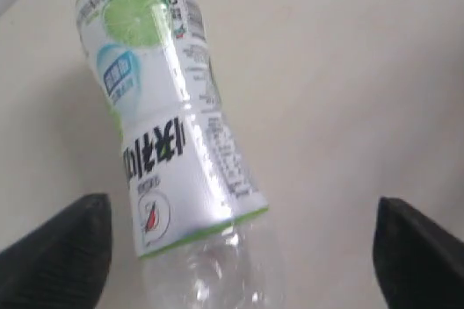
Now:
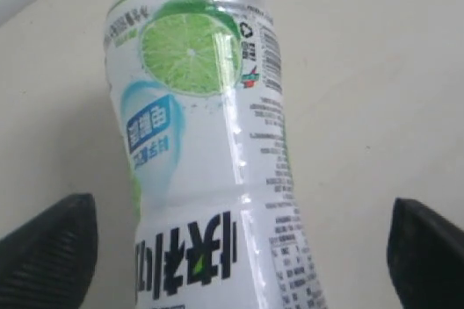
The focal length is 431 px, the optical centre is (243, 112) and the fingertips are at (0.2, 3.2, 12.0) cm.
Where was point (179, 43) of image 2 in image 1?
[128, 15]
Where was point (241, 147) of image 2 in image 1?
[180, 77]
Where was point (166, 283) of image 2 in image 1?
[145, 167]
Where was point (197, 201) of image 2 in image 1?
[156, 114]
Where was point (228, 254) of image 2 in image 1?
[180, 140]
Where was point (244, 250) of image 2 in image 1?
[189, 137]
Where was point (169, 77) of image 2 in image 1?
[126, 38]
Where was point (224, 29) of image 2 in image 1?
[157, 1]
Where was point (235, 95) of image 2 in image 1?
[171, 44]
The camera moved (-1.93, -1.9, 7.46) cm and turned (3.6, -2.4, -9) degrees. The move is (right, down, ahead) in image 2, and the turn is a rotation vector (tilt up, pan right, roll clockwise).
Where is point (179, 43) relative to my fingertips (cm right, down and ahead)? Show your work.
Same point in image 1: (128, 15)
Lens distortion: small, but the point shifts too little to triangulate reliably
Depth ≈ 14.8 cm
Right of the camera = (x − centre x) × depth / focal length = (179 − 243) × 14.8 / 431 = -2.2 cm
Down from the camera = (y − centre y) × depth / focal length = (43 − 112) × 14.8 / 431 = -2.4 cm
From the fingertips = (right, down, depth) − fingertips = (-2.2, -2.4, 14.8) − (0.2, 3.2, 12.0) = (-2.4, -5.6, 2.8) cm
Would closing now pinch that exact spot? no
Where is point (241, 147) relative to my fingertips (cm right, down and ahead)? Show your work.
Same point in image 1: (180, 77)
Lens distortion: small
Corrected for the turn = (180, 77) rotated by (-3.6, 2.4, 9) degrees = (203, 96)
Parallax in y = 96 − 147 = -51 px
Pixels from centre = 96 − 112 = -16 px
Depth = (focal length × move down − pixels from centre × move ahead) / parallax = (431 × (-1.9) − (-16) × 7.46) / (-51) = (-818.9 − (-119.36)) / (-51) = -699.54 / (-51) = 13.7 cm
Right of the camera = (x − centre x) × depth / focal length = (241 − 243) × 13.7 / 431 = -0.1 cm
Down from the camera = (y − centre y) × depth / focal length = (147 − 112) × 13.7 / 431 = 1.1 cm
From the fingertips = (right, down, depth) − fingertips = (-0.1, 1.1, 13.7) − (0.2, 3.2, 12.0) = (-0.3, -2.1, 1.7) cm
Would closing now pinch that exact spot? no
